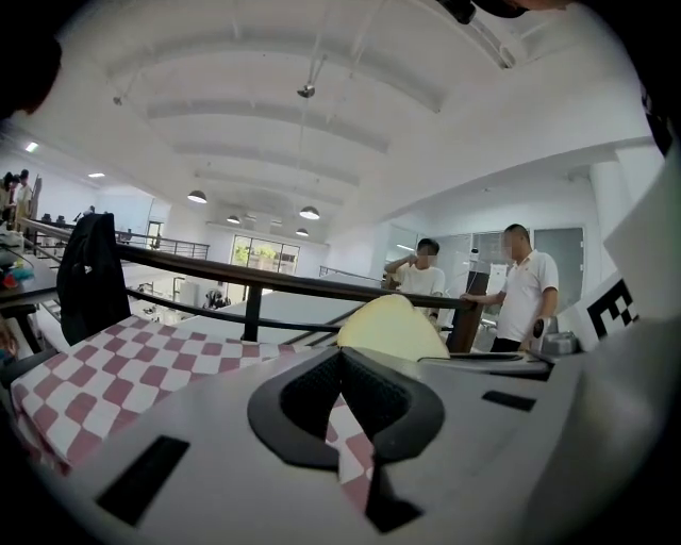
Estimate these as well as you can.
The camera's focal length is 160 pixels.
quick q: pixel column 413, row 283 farther from cam than pixel column 285, row 147? (yes/no)
No.
What distance is pixel column 429, row 158 from the camera at? Reply in plain English.
The z-distance from the camera to pixel column 429, row 158 is 1.77 m.
How far off is pixel column 265, row 186 from whoever took this picture? Reply in plain English.
The depth of pixel column 265, row 186 is 4.25 m.
Not the pixel distance, the real one: how far is pixel column 413, row 283 from pixel column 221, row 177? Reply in plain English.
Between pixel column 413, row 283 and pixel column 221, row 177, the distance is 5.70 m.
What's the camera's distance to pixel column 320, row 148? Reply in plain English.
Measured from the camera, pixel column 320, row 148 is 2.96 m away.
how much deeper in the frame is pixel column 295, row 243 than pixel column 221, row 177
Reply in plain English.
Pixel column 295, row 243 sits deeper in the scene than pixel column 221, row 177, by 2.16 m.
Checking: how far is pixel column 265, row 186 from pixel column 320, row 148? Reply in plain English.
From pixel column 265, row 186 to pixel column 320, row 148 it is 2.23 m.
